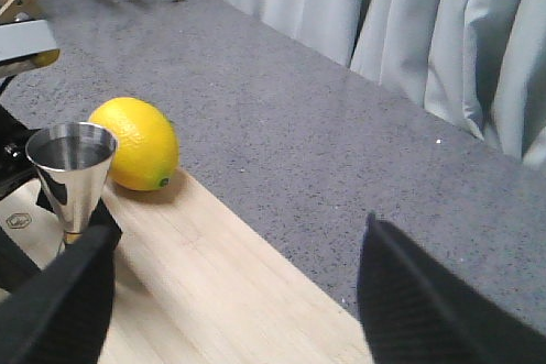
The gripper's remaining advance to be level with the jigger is 0.182 meters.
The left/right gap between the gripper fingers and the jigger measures 0.096 meters left.
